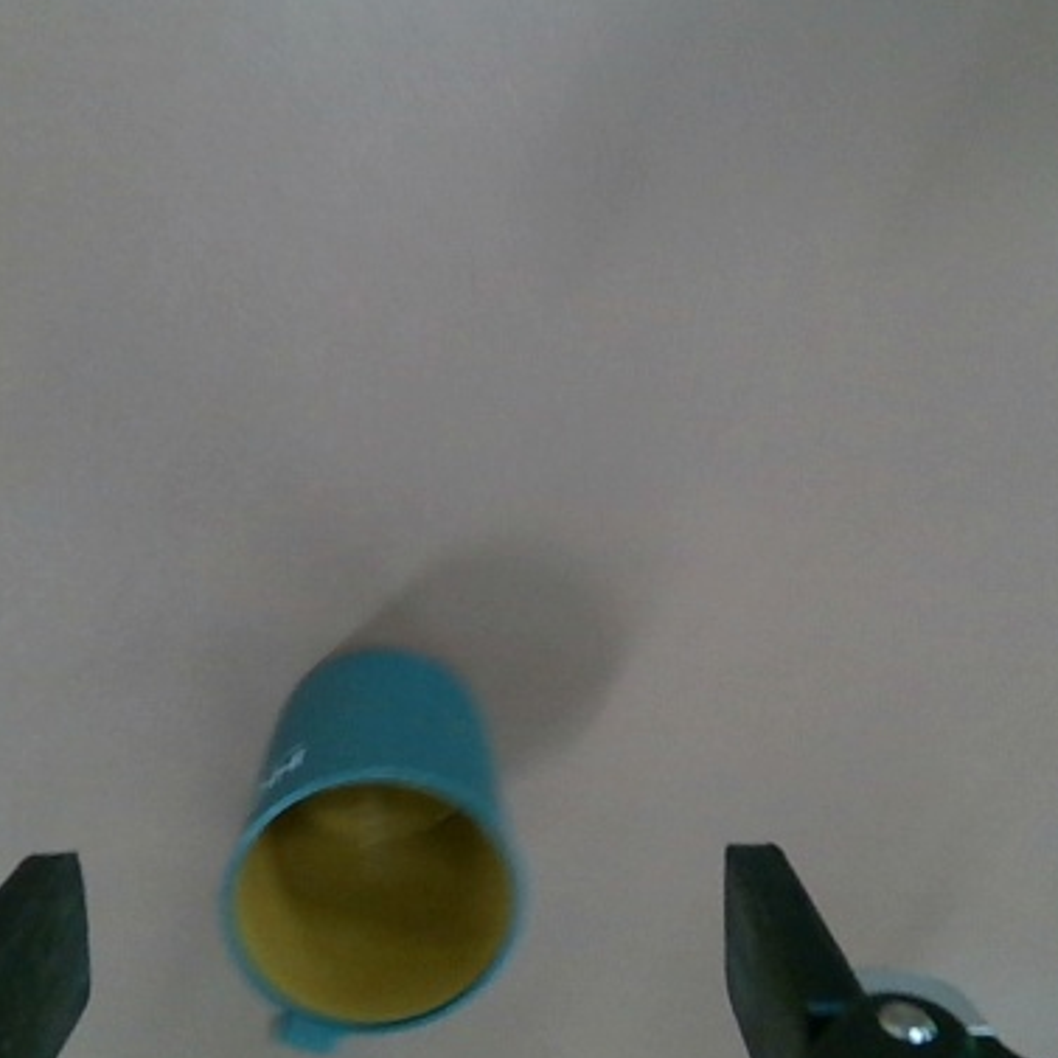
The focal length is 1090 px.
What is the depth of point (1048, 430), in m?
0.380
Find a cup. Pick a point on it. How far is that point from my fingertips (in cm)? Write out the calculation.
Where the fingertips would meet: pixel (406, 865), depth ≈ 16.4 cm
Cup: pixel (374, 848), depth ≈ 37.6 cm
Forward = object depth - fingertip depth = 37.6 - 16.4 = 21.2 cm
Right of the fingertips ≈ -2.5 cm
Down from the fingertips ≈ 7.2 cm
Total distance = √(forward² + right² + down²) = √(21.2² + (-2.5)² + 7.2²) = 22.5 cm
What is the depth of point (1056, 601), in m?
0.394
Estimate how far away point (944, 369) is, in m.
0.373
